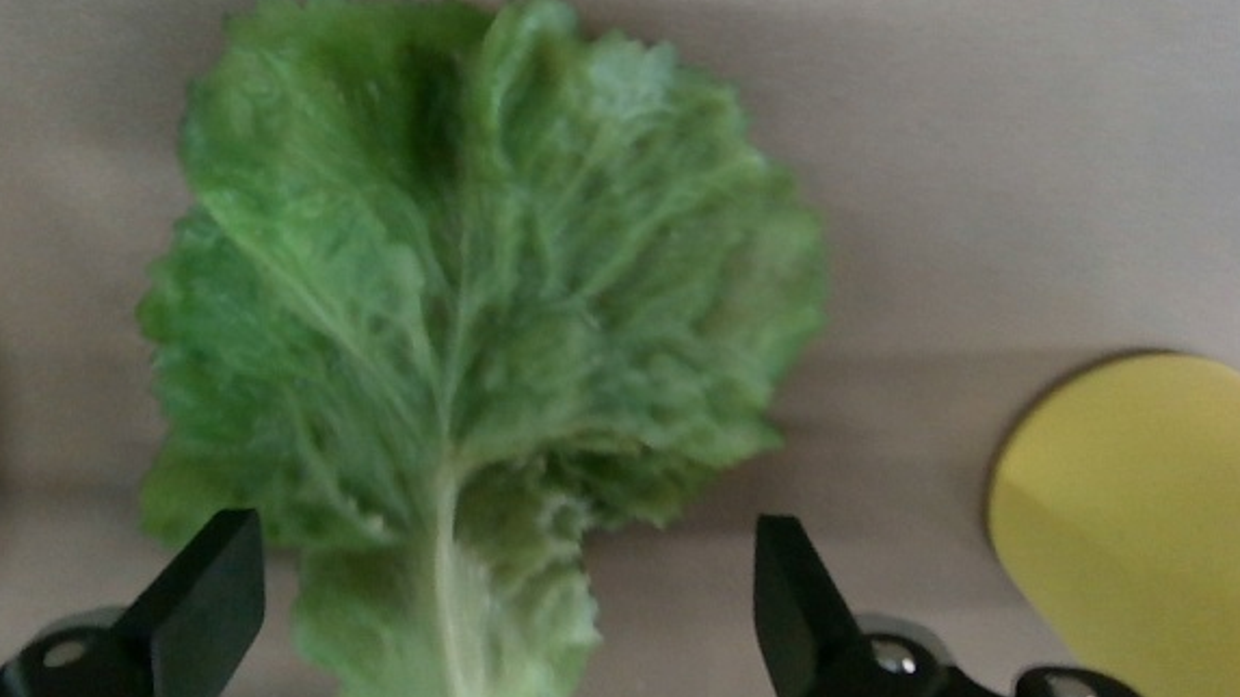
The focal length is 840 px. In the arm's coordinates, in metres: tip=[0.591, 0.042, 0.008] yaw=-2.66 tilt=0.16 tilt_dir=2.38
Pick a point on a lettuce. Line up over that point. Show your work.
Lettuce: pixel (487, 291)
Spot straight below the gripper: (517, 536)
Gap right in the image: about -0.004 m
Gap up in the image: about 0.054 m
Image right, in the arm's axes = (cos(yaw), sin(yaw)) = (cos(-2.66), sin(-2.66)) = (-0.886, -0.463)
Image up, in the arm's axes = (-sin(yaw), cos(yaw)) = (0.463, -0.886)
Move = gap right * image right + gap up * image up = -0.004 * (-0.886, -0.463) + 0.054 * (0.463, -0.886) = (0.029, -0.046) m
Target = tip + move = (0.591, 0.042) + (0.029, -0.046) = (0.620, -0.004) m
Length of the move = sqrt(0.029^2 + (-0.046)^2) = 0.054 m
Lined up before moving (within 0.02 m)? 0.054 >= 0.02, so no
